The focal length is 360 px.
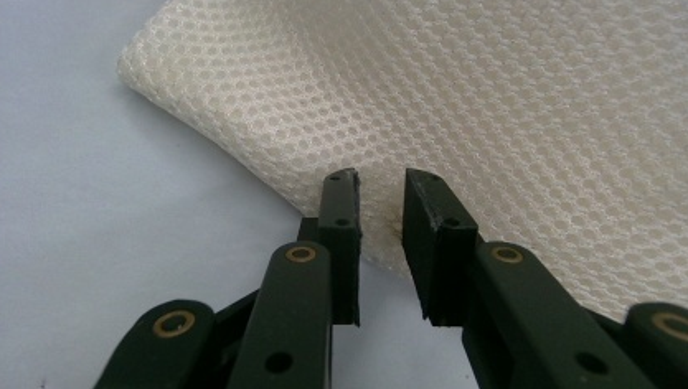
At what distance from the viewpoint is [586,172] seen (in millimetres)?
123

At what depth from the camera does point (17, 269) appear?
90 millimetres

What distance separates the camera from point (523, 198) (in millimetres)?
111

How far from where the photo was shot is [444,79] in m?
0.126

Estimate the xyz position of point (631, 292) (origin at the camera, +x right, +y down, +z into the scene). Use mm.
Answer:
(85, 29, 105)

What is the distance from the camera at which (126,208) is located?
0.332 feet

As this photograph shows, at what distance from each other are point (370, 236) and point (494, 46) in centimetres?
7.9

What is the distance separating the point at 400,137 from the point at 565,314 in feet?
0.234

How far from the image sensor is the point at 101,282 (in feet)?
0.311

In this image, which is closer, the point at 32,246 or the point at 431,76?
the point at 32,246

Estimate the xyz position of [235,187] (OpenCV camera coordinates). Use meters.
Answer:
(-0.035, -0.002, 0.114)

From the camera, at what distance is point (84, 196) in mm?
99

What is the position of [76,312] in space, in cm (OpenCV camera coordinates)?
(-6.9, 3.0, 9.2)

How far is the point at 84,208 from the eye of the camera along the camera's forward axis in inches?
3.86

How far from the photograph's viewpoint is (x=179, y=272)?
102mm

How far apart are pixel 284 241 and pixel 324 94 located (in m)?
0.048

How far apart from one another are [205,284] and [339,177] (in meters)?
0.050

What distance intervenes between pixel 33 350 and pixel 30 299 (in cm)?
1.2

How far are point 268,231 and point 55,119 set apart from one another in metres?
0.068
